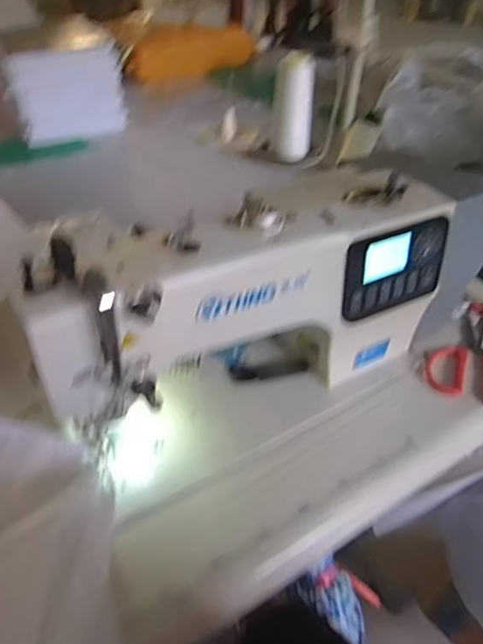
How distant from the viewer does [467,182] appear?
2.270 feet

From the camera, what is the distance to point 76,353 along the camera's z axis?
0.425 metres

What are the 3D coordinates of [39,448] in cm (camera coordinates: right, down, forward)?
(-20.1, 12.5, 53.9)

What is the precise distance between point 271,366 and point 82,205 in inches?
84.15

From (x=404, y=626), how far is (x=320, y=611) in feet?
2.143

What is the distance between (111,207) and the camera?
2.585 metres

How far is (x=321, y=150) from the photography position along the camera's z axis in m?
0.982

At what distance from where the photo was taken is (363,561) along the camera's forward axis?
1181 millimetres

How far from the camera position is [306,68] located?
87.8cm

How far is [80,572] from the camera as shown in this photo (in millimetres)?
440

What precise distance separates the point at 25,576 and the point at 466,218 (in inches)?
25.68

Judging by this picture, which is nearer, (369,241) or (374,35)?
(369,241)

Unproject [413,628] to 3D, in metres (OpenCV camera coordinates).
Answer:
(0.384, 0.679, 1.200)

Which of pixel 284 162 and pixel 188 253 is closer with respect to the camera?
pixel 188 253

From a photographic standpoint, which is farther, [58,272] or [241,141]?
[241,141]

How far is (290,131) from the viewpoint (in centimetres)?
96.2

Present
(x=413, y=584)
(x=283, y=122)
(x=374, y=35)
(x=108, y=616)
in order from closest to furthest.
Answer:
1. (x=108, y=616)
2. (x=374, y=35)
3. (x=283, y=122)
4. (x=413, y=584)

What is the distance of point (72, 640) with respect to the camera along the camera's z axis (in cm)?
39.9

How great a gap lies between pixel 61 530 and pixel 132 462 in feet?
0.567

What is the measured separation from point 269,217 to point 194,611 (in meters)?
0.356

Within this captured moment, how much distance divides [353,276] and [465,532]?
63.6 cm

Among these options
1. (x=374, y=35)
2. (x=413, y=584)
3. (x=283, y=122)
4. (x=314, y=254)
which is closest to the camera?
(x=314, y=254)

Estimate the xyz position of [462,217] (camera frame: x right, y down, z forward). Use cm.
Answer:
(30.6, -14.6, 71.4)
